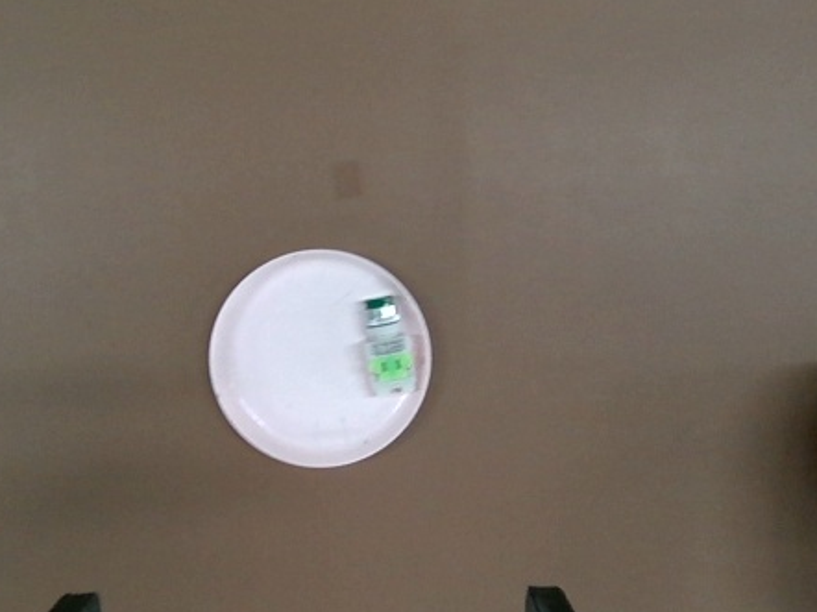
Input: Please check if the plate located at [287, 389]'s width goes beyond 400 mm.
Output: no
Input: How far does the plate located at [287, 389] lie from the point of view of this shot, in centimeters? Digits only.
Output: 61.9
